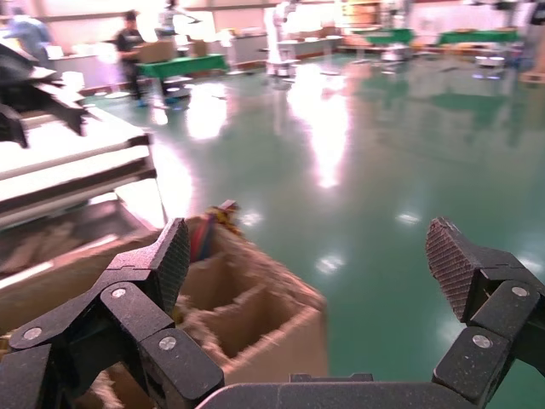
The box at (259, 316) is how far from the camera?
Estimated at 1.4 ft.
The spot at (111, 188) is how far from the camera?
Estimated at 3.8 ft.
The spot at (506, 45) is how far from the camera?
Estimated at 18.2 ft.
The spot at (333, 248) is how far from the camera?
Estimated at 7.4 ft.
The spot at (115, 133) is how far from the camera?
Estimated at 4.3 ft.
The spot at (263, 212) is how far from the camera?
Estimated at 8.7 ft.
What's the depth of the spot at (1, 250) in this frame?
Roughly 5.0 ft.
How far off is the box at (259, 316) from the spot at (111, 188)?
approx 3.0 ft
